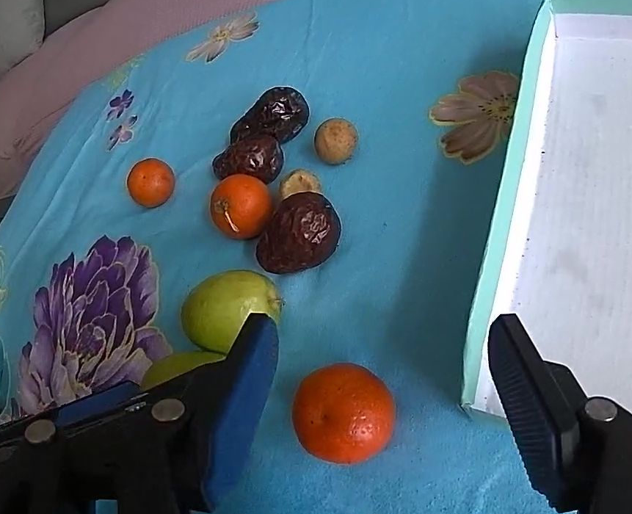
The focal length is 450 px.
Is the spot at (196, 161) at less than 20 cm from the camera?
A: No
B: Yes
A: No

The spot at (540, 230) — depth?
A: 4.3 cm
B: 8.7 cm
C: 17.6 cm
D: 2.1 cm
C: 17.6 cm

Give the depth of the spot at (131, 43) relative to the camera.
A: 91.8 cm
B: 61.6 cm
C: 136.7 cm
B: 61.6 cm

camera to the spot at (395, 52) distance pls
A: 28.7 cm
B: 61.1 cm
A: 28.7 cm

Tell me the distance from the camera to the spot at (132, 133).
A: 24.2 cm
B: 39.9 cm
B: 39.9 cm

